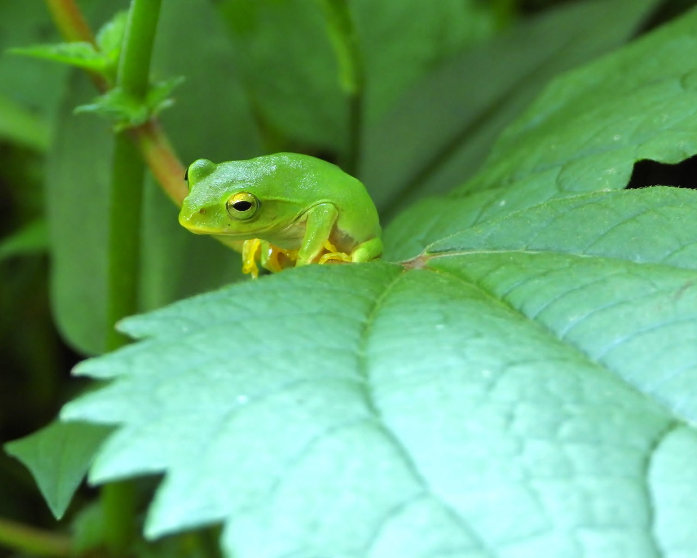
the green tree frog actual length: 0.036 meters.
